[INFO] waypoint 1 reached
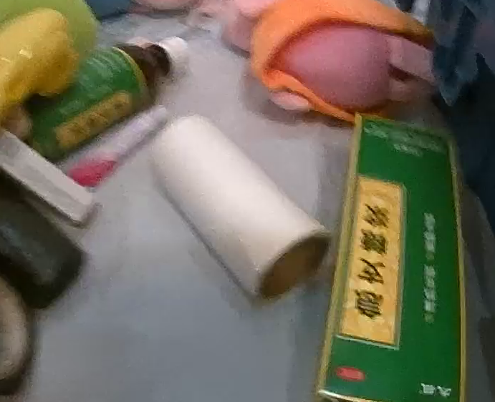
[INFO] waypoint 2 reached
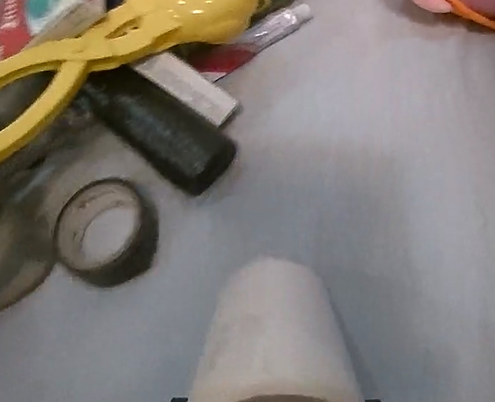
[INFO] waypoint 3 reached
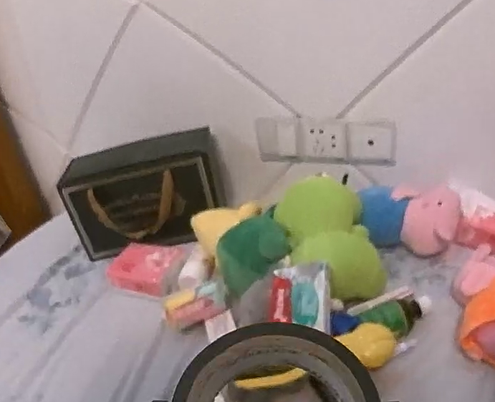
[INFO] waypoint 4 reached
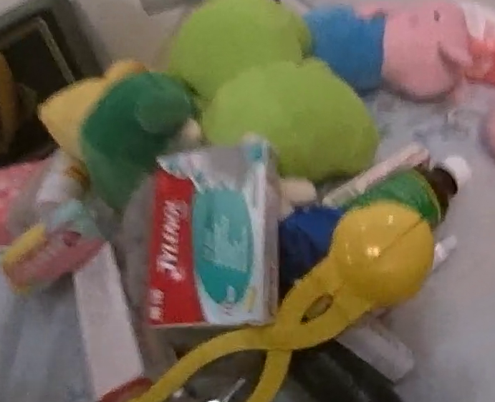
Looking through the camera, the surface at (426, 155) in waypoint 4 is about 32.2cm away.
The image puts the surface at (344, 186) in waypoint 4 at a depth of 30.1cm.
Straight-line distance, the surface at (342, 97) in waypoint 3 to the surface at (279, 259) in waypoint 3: 27.1cm.
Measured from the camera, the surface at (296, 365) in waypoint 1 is 18.7cm away.
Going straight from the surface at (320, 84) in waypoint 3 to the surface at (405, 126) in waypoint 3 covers 14.5cm.
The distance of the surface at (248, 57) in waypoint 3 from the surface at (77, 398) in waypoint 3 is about 52.8cm.
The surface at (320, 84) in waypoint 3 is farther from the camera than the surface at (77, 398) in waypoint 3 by 23.0cm.
